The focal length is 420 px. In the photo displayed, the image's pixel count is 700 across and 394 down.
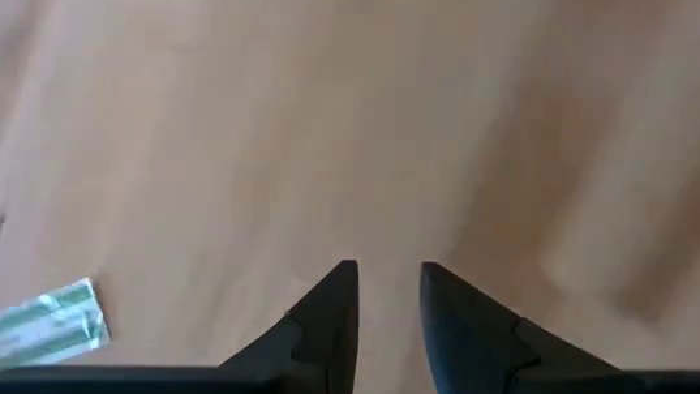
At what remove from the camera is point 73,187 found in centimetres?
21.1

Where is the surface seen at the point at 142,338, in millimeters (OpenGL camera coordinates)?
(-98, -67, -199)

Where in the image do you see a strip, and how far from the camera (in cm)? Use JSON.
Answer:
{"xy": [42, 325], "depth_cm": 21.5}

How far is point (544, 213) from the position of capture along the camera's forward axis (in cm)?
15.3

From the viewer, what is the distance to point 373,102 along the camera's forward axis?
171mm

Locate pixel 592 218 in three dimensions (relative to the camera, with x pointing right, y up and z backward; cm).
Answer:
(8.7, -0.8, -14.8)

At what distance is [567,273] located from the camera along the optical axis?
150mm

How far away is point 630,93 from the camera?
0.146 metres

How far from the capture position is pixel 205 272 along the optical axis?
190mm

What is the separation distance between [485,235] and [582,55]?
73mm

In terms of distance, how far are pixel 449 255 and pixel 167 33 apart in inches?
6.35

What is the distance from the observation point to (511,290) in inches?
6.11

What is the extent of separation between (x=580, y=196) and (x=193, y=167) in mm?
160

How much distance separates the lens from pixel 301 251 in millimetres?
178

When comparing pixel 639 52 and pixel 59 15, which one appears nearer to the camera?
pixel 639 52

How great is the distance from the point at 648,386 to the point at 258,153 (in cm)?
16.7

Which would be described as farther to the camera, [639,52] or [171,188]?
[171,188]
